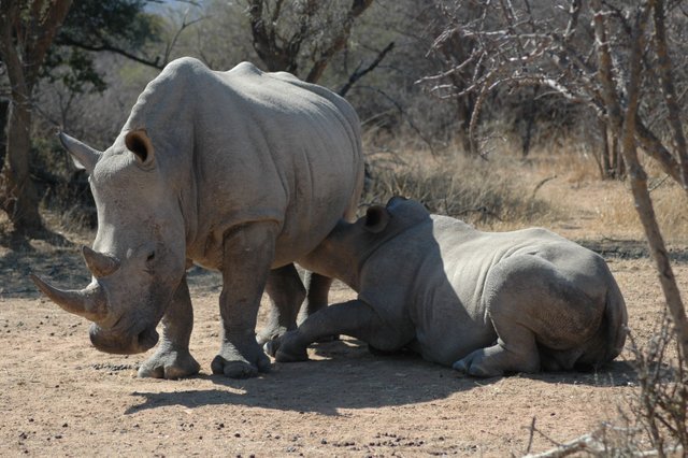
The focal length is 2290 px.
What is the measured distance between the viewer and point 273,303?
52.7 feet

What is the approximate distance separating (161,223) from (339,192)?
3200mm

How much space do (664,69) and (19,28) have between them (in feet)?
56.6

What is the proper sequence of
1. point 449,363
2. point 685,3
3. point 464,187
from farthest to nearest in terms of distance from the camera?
point 464,187
point 685,3
point 449,363

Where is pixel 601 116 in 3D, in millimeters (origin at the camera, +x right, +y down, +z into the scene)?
(941, -411, 8383)

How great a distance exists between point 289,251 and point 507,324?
7.96 feet

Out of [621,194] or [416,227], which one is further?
[621,194]

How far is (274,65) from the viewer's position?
85.2 feet

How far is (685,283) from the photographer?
58.9 ft

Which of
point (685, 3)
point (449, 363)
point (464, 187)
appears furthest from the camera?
point (464, 187)

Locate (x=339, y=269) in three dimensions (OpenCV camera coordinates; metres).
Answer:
(-0.03, 0.27, 15.30)

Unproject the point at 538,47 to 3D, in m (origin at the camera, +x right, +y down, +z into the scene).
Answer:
(0.72, -0.68, 8.55)

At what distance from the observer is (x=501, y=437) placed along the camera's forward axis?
10234 mm

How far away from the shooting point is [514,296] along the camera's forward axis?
12469 millimetres

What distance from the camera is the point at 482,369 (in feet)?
41.4

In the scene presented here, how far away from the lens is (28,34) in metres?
23.7

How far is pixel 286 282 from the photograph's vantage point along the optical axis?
16.1 m

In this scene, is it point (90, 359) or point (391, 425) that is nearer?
point (391, 425)

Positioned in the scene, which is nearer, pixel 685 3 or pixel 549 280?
pixel 549 280

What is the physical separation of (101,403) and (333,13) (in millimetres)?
13871

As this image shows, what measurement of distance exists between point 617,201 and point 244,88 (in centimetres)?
1230

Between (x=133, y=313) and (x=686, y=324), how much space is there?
472 centimetres

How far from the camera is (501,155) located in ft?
117
